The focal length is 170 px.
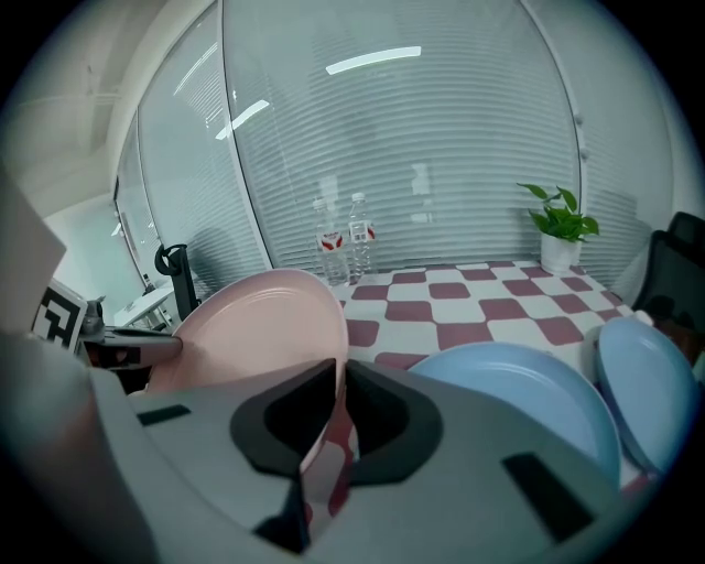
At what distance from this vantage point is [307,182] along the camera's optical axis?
0.44m

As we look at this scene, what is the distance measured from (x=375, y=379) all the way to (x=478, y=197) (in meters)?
0.50

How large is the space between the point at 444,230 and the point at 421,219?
7.2 centimetres

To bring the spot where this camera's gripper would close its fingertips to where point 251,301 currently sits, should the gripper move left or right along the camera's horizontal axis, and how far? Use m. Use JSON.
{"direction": "left", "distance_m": 0.116}

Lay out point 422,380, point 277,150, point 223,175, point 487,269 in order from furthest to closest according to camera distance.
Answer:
point 223,175, point 277,150, point 487,269, point 422,380

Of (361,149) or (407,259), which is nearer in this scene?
(361,149)

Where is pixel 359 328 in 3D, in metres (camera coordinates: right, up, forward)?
(0.024, -0.085, 0.287)

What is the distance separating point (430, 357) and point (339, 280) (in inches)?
11.98

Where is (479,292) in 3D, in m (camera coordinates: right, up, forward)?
(0.275, -0.024, 0.288)

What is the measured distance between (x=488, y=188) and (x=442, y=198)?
0.13 m

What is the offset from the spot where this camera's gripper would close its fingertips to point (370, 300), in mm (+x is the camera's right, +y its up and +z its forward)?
(61, 10, 256)

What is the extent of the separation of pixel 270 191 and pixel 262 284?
43.2cm

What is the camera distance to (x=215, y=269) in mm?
755

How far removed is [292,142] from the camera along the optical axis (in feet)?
1.28

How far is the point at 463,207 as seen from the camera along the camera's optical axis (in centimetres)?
36.4

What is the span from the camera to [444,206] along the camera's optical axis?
14.90 inches

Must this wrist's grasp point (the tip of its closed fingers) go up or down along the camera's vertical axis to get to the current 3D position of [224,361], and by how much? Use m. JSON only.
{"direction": "down", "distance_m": 0.040}

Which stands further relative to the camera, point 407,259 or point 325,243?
point 407,259

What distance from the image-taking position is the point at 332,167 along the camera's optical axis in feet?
1.34

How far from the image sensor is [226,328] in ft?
0.60

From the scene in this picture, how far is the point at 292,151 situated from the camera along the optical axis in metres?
0.41

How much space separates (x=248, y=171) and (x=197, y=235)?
507 mm

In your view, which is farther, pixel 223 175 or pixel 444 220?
pixel 223 175

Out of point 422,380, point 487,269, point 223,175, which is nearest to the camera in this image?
point 422,380

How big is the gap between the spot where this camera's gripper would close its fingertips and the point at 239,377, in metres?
0.12

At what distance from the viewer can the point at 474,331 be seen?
213mm

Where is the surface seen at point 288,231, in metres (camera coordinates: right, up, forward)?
(-0.198, 0.167, 0.537)
